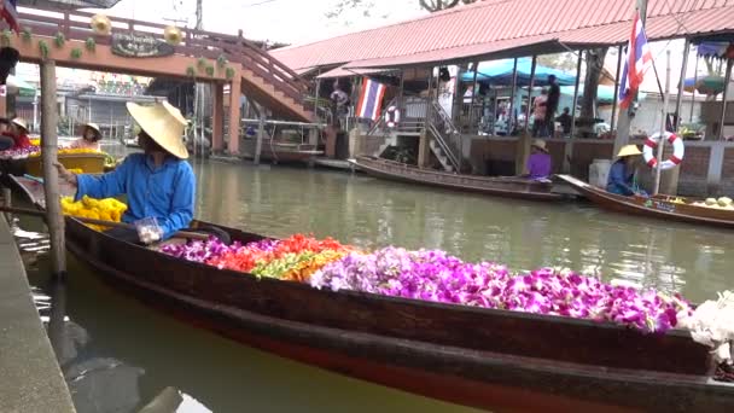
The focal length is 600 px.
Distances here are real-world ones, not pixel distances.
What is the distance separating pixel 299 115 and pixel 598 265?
17110 mm

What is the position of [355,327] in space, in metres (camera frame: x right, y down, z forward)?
(-0.07, 0.75, 3.67)

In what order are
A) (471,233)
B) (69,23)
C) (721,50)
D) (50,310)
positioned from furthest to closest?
(69,23) → (721,50) → (471,233) → (50,310)

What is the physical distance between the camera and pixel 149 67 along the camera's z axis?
67.7ft

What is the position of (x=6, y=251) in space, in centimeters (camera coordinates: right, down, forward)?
(-303, 38, 501)

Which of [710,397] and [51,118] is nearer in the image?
[710,397]

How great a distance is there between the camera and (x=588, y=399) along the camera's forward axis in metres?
3.11

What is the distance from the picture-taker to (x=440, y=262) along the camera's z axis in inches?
161

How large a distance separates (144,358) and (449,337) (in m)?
2.33

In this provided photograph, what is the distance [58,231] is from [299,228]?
14.7 ft

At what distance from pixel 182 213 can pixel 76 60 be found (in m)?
17.1

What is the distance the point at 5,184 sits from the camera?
36.9 feet

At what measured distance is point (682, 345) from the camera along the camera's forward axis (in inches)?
115

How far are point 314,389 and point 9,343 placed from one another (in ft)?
5.87

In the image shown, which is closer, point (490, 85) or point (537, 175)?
point (537, 175)

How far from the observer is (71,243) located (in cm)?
631

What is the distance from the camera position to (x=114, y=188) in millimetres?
5117

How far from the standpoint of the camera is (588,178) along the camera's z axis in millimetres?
15398

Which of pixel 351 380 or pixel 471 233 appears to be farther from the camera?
pixel 471 233

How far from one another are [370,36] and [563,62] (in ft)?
70.9

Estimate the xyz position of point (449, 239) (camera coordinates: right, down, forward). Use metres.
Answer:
(1.29, 0.52, 9.30)

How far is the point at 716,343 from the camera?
2.80 metres

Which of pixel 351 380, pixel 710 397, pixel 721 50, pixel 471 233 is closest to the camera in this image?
pixel 710 397
